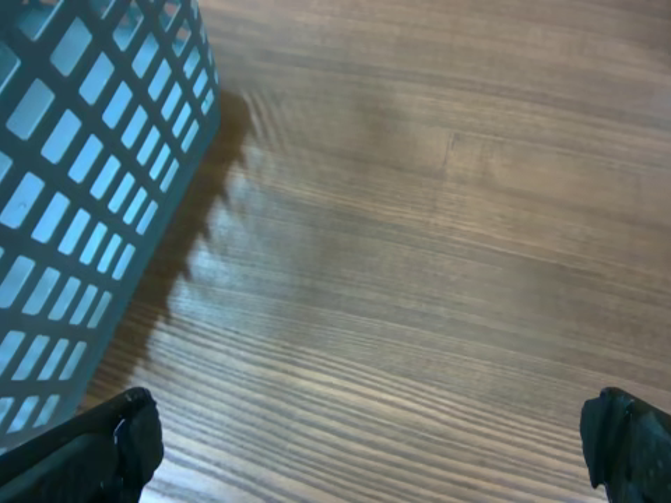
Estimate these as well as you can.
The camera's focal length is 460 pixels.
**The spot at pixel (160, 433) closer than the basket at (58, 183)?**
yes

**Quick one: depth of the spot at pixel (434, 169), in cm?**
About 39.6 centimetres.

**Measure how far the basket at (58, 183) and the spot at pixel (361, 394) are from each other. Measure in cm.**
Close to 23.5 centimetres.

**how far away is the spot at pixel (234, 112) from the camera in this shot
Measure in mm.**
Around 432 millimetres.

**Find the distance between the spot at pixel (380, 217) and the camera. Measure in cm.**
It's 38.6 centimetres away.

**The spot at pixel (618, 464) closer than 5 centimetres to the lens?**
no

